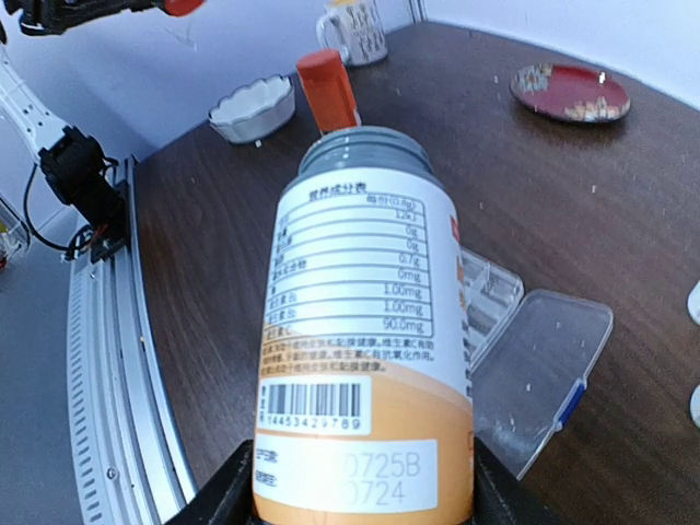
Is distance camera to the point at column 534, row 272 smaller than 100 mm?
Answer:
No
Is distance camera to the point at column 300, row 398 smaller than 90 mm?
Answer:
Yes
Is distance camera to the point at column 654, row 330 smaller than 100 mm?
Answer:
No
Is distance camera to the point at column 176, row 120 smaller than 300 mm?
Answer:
No
